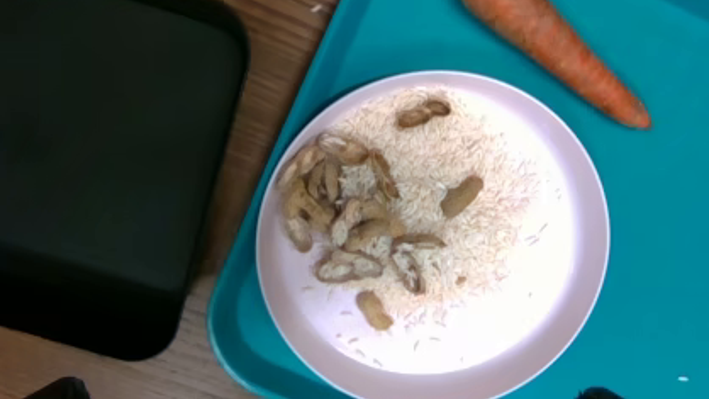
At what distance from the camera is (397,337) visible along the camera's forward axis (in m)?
0.316

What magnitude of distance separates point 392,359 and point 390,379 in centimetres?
1.2

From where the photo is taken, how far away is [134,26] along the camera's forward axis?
28.4 cm

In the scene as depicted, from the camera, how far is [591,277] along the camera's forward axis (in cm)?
30.1

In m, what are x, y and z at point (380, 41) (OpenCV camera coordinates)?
(0.013, -0.082, 0.291)

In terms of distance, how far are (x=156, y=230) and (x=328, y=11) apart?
151 mm

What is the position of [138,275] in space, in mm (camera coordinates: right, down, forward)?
(-123, 44, 308)

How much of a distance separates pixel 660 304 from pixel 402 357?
0.153 m

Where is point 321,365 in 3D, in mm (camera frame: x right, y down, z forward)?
(-19, 94, 307)

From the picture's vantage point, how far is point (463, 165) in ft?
0.971

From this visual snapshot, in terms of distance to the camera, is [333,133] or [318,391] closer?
[333,133]

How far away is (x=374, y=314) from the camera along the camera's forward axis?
0.311 metres

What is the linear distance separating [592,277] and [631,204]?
49mm

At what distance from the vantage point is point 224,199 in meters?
0.305

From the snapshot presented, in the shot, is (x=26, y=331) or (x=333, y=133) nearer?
(x=333, y=133)

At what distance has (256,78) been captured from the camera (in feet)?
0.968

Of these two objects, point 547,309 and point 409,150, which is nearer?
point 409,150

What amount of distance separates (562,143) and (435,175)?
0.219ft

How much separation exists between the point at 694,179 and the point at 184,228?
0.286 metres

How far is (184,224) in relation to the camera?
30.4 centimetres

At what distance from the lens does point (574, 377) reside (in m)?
0.330
